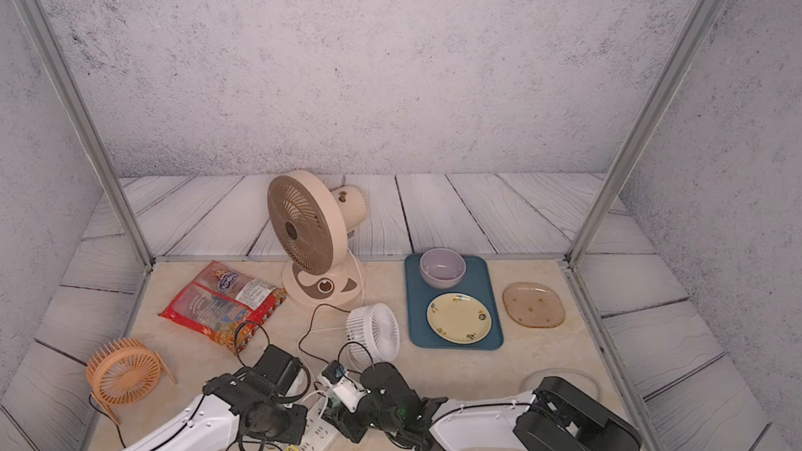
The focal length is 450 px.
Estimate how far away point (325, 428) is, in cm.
88.7
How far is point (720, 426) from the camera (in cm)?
81.0
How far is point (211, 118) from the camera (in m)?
0.97
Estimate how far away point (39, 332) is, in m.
0.81
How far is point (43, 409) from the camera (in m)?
0.83
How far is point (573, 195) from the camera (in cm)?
112.8
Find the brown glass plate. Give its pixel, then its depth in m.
(533, 305), 1.127 m
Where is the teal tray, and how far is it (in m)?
(476, 280), 1.164 m
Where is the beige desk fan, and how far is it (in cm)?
(311, 222), 93.5 cm
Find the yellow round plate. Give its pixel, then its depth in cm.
(454, 316), 109.4 cm
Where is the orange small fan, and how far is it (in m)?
(121, 370), 0.889 m
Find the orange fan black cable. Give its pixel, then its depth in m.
(104, 411), 0.911 m
